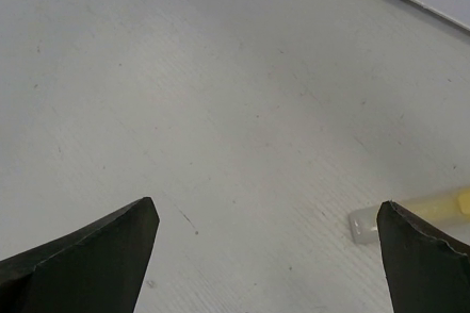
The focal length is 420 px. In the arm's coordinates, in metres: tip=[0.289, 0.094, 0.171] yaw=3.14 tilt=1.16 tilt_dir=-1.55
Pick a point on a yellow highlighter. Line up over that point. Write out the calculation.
Yellow highlighter: at (465, 201)
Going straight down, the gripper lands at: (284, 247)
Error right in the picture ~ 0.123 m
Error up in the picture ~ 0.029 m
Picture right, in the arm's axes = (cos(yaw), sin(yaw)) = (cos(3.14), sin(3.14)) = (-1.000, 0.002)
Picture up, in the arm's axes = (-sin(yaw), cos(yaw)) = (-0.002, -1.000)
Move = error right * picture right + error up * picture up = 0.123 * (-1.000, 0.002) + 0.029 * (-0.002, -1.000) = (-0.123, -0.029) m
New position = tip + move = (0.289, 0.094) + (-0.123, -0.029) = (0.166, 0.065) m
Length of the move = sqrt((-0.123)**2 + (-0.029)**2) = 0.126 m
Already lined up (within 0.02 m)? 0.126 >= 0.02, so no
